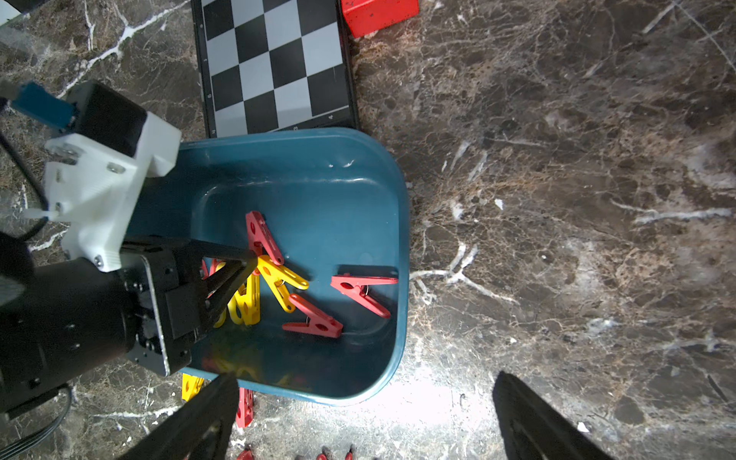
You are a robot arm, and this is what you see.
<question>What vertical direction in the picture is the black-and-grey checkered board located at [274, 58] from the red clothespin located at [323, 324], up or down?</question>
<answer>up</answer>
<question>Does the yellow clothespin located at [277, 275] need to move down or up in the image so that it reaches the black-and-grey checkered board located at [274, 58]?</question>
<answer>up</answer>
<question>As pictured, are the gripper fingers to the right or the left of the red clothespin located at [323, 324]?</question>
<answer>right</answer>
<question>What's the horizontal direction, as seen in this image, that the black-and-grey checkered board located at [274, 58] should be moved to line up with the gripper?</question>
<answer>right</answer>
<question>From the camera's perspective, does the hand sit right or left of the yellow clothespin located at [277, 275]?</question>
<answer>right</answer>
